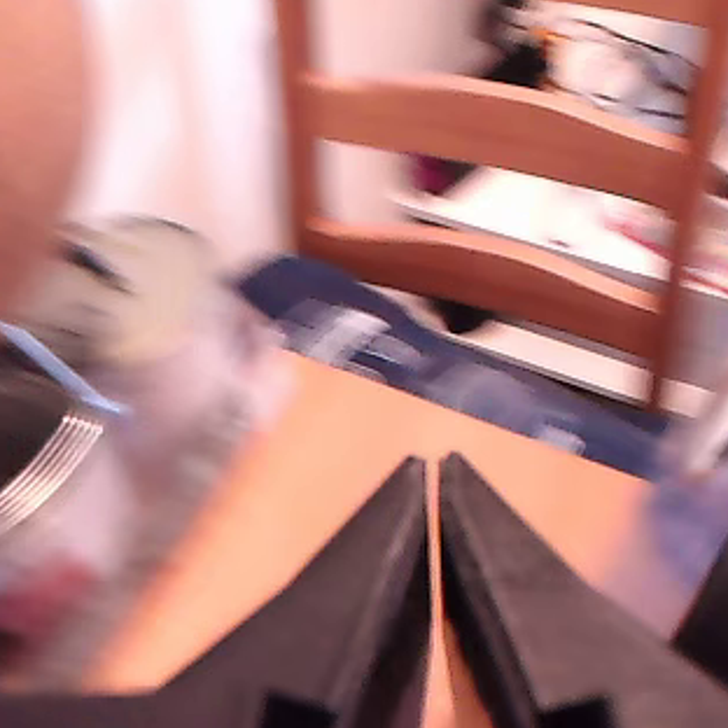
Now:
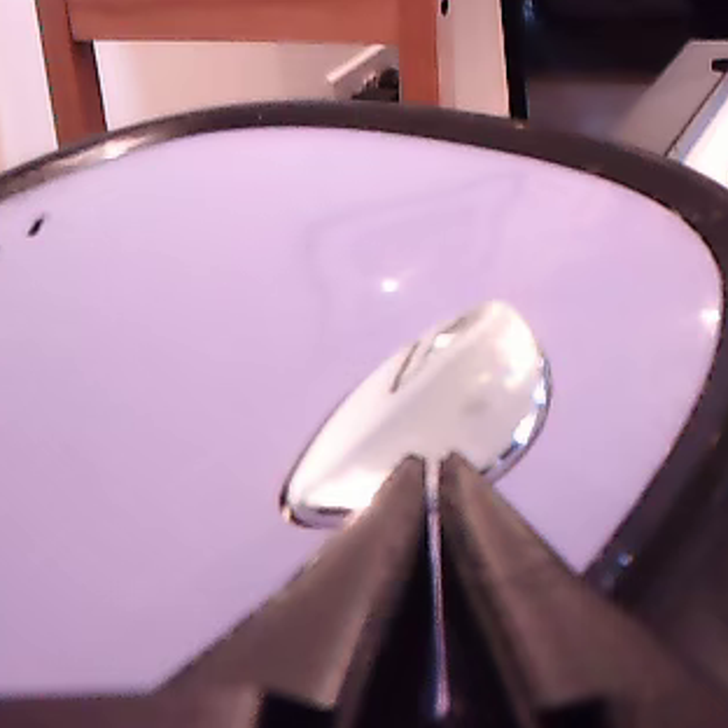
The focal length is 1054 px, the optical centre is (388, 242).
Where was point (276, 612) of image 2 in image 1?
on the gripper
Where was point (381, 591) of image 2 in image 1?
on the gripper
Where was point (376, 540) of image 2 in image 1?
on the gripper
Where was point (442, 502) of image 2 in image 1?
on the gripper
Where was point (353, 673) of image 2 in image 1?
on the gripper
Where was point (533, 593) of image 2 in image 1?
on the gripper
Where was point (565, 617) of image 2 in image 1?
on the gripper
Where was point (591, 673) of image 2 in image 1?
on the gripper
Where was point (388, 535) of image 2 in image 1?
on the gripper
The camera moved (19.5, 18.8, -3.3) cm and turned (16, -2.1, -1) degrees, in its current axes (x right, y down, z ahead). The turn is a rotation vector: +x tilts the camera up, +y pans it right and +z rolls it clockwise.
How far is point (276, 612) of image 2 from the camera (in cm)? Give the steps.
Match in image 1: it moves with the camera, so can't triangulate
Estimated depth ≈ 9.2 cm
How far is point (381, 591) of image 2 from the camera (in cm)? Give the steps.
Match in image 1: it moves with the camera, so can't triangulate
Estimated depth ≈ 9.6 cm
